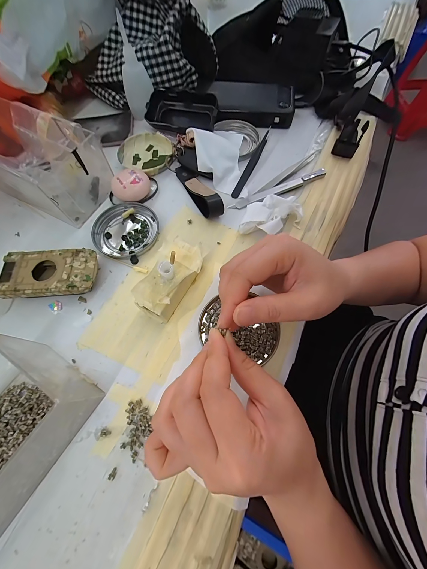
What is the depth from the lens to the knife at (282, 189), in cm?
28.9
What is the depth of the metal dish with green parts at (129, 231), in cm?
27.3
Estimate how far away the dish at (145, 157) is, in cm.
32.2
